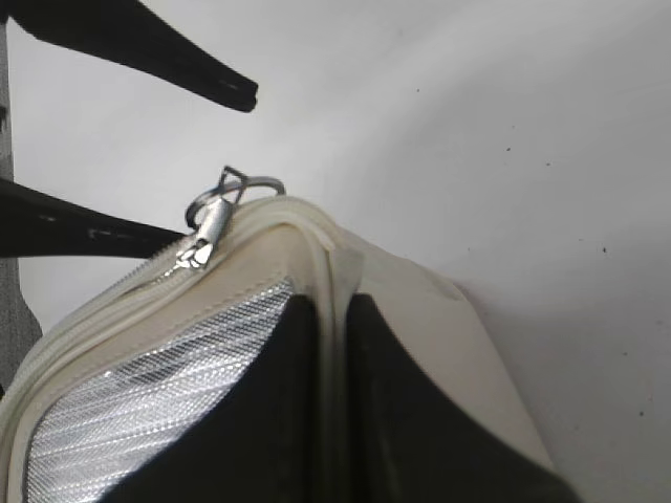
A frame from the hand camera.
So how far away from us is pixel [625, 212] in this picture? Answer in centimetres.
Approximately 21.4 centimetres.
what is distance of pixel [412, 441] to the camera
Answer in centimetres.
6.6 centimetres or so.
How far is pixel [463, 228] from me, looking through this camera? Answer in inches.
About 9.5 inches.
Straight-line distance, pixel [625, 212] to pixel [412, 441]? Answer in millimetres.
~187 millimetres
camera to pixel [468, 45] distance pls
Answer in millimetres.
That's 271 millimetres.
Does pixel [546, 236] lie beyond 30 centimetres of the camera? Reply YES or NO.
NO
